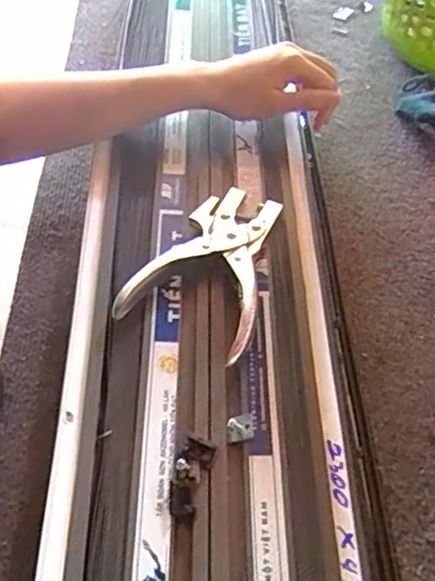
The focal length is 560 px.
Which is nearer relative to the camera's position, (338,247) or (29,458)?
(29,458)

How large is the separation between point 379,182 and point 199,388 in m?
0.28

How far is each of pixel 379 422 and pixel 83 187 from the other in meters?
0.32

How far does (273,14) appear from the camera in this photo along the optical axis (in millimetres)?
628

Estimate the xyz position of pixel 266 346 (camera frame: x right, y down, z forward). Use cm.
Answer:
(3.5, 3.9, 40.3)

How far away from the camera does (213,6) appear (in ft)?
2.06

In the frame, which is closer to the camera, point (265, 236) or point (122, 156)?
point (265, 236)

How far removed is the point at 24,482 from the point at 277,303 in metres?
0.21

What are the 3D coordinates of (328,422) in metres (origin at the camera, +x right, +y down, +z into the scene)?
(0.073, 0.087, 0.377)

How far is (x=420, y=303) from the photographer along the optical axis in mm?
460

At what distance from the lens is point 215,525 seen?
341 mm

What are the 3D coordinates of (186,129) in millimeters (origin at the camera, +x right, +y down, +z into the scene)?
(-29, -150, 518)

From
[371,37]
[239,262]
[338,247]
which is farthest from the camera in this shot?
[371,37]

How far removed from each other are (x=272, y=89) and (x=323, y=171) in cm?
9.2

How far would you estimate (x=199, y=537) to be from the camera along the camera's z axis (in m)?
0.34

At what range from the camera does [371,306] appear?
455 millimetres

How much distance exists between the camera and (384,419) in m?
0.40

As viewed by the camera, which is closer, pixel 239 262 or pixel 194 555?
pixel 194 555

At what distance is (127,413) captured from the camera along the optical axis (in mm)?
377

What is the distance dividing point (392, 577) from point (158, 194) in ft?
1.06

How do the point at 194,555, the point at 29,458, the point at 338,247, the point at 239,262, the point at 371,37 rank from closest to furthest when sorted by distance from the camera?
the point at 194,555
the point at 29,458
the point at 239,262
the point at 338,247
the point at 371,37

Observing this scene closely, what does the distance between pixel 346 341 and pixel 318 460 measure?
0.10 meters

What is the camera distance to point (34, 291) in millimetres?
444
